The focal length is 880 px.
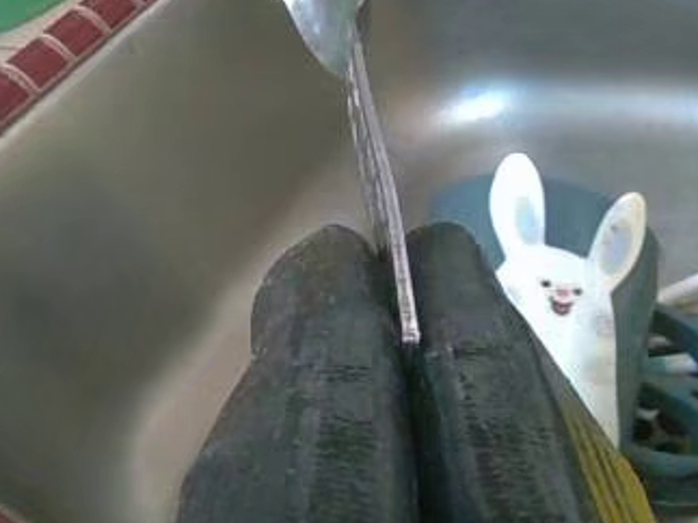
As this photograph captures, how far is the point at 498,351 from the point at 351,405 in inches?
0.58

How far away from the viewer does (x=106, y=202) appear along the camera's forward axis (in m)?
0.33

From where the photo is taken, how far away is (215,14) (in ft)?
1.16

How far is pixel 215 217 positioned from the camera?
371mm

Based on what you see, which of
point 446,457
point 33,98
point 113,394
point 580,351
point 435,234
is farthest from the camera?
point 113,394

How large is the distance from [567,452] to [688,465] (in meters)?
0.23

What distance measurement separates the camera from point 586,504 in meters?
0.06

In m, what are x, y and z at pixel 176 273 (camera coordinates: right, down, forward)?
(-0.071, 0.004, 0.357)

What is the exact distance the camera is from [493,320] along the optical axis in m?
0.08

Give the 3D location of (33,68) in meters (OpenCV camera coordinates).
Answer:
(-0.114, -0.070, 0.308)

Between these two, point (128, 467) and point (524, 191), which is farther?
point (128, 467)

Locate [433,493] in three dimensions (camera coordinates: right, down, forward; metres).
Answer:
(0.006, 0.017, 0.064)

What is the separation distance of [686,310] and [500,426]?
28.8 centimetres

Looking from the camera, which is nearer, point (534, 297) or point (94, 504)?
point (534, 297)

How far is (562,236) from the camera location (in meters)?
0.27

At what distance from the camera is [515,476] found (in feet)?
0.20

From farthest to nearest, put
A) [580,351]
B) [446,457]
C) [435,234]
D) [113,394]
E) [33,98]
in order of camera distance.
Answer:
[113,394], [33,98], [580,351], [435,234], [446,457]

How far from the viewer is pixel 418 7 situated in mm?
400

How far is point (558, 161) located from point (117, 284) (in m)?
0.21

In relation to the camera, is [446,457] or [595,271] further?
[595,271]

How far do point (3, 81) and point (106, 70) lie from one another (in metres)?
0.04

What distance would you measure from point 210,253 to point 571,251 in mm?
163

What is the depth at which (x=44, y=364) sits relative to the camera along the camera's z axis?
12.14 inches
